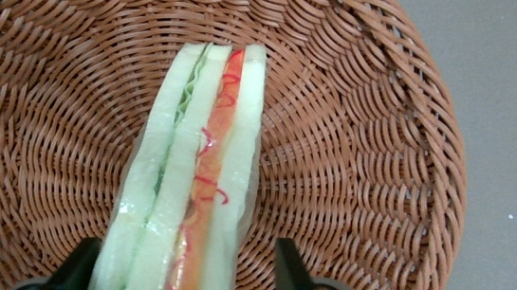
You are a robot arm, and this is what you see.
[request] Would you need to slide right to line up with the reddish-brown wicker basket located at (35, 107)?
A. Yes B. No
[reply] B
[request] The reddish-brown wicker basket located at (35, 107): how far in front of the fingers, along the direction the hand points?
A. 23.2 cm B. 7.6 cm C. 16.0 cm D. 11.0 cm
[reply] B
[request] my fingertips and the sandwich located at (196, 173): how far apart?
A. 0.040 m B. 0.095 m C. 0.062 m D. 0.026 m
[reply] A
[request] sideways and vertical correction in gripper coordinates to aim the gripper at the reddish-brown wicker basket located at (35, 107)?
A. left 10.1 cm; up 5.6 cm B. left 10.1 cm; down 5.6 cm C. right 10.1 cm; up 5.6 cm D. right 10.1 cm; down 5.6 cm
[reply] A
